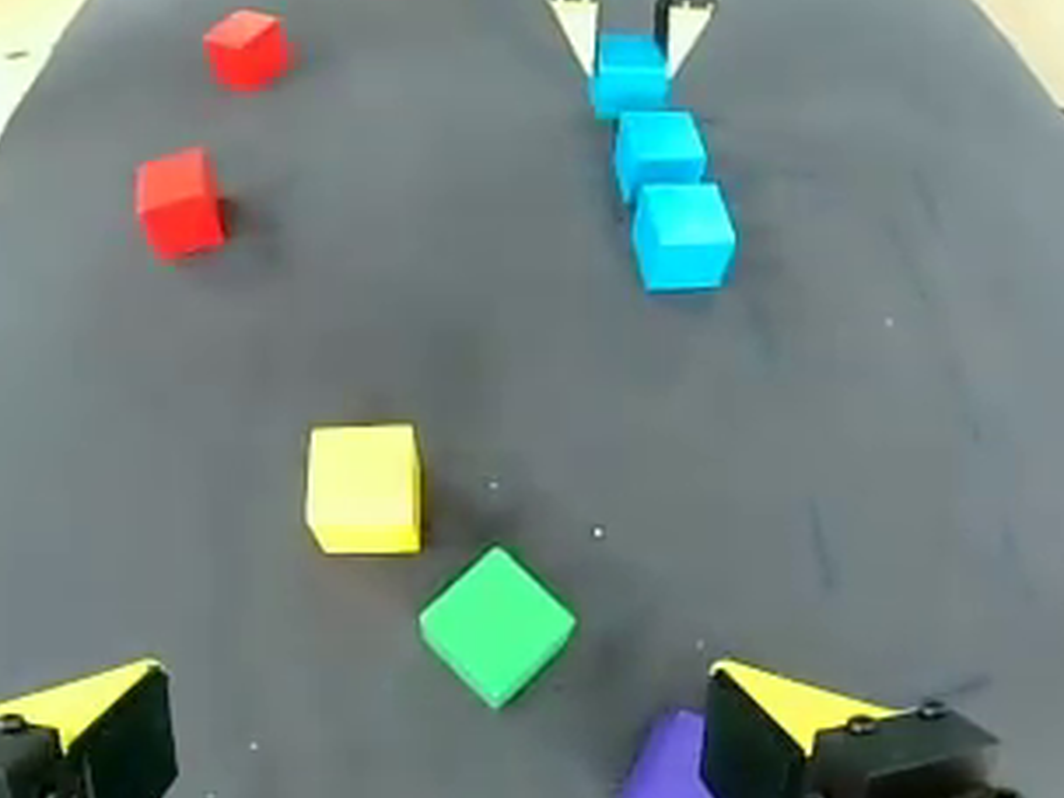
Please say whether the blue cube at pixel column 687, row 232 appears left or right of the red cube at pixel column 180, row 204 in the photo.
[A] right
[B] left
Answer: [A]
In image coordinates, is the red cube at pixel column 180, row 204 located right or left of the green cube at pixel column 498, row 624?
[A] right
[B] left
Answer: [B]
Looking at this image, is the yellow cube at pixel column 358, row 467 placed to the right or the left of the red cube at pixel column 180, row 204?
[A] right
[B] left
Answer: [A]
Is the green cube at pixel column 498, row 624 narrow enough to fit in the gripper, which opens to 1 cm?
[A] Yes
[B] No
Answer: [B]
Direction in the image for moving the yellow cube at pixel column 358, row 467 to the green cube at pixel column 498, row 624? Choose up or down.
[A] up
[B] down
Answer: [B]
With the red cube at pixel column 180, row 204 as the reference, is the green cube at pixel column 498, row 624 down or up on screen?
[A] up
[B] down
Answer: [B]
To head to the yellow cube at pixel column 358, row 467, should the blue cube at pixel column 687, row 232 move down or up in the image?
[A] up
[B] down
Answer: [B]
